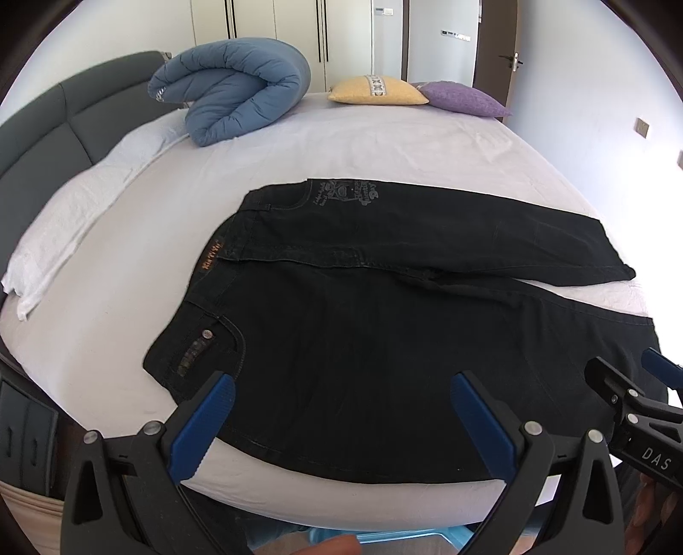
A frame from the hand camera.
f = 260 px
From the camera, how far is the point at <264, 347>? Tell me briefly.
I'd say 24.5 cm.

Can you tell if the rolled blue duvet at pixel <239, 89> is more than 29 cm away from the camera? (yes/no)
yes

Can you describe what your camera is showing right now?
A pair of black pants lies spread out on a bed with a white sheet, with bedding and cushions at the far side and dark gripper parts with blue pads in the foreground.

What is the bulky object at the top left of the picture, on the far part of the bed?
It is a rolled-up duvet.

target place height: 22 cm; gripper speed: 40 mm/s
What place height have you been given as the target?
22 cm

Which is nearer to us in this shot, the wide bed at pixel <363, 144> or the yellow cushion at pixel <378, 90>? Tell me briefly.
The nearer one is the wide bed.

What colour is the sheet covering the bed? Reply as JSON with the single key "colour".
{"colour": "white"}

